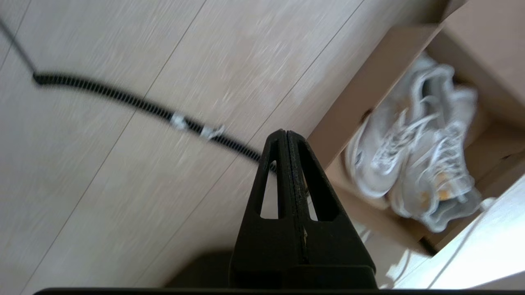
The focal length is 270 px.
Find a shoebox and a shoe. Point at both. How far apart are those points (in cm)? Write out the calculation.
Shoebox: pixel (474, 42), depth ≈ 36.6 cm
Shoe: pixel (389, 131), depth ≈ 48.1 cm
Offset across the image ≈ 13.4 cm
Depth offset = 48.1 − 36.6 = 11.5 cm
Distance = √(offset across the image² + depth offset²) = √(13.4² + 11.5²) = 17.7 cm
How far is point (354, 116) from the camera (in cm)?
43.6
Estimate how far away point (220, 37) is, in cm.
44.7
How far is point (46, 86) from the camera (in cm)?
45.0
